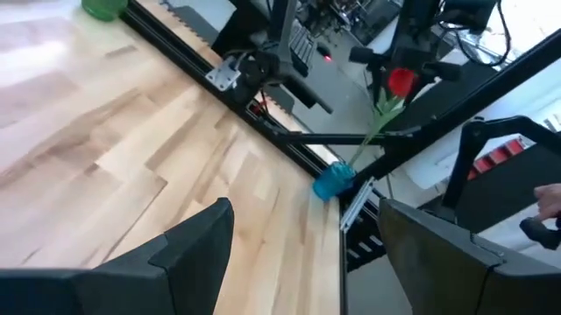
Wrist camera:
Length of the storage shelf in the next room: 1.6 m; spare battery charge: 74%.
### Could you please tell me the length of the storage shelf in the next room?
1.6 m

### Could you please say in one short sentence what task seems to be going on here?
A robot seems to be arranging a flower in a vase.

### Is the spot at pixel 391,164 less than 93 centimetres away from where the picture was taken? Write 1 for yes and 0 for no.
1

### Could you estimate how far the spot at pixel 477,181 is from the camera?
Close to 273.1 centimetres.

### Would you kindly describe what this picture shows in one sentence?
A robot gripper's open jaws are over a light wooden tabletop, with a red flower by a small blue vase near the table's edge and black robot equipment in the background.

### What depth would a depth sensor at the camera report for the blue vase seen at 334,179?
I'd estimate 67.2 centimetres.

### At what distance from the camera does the spot at pixel 258,101 appear?
It's roughly 67.4 centimetres from the lens.

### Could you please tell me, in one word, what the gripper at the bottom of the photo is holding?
Nothing

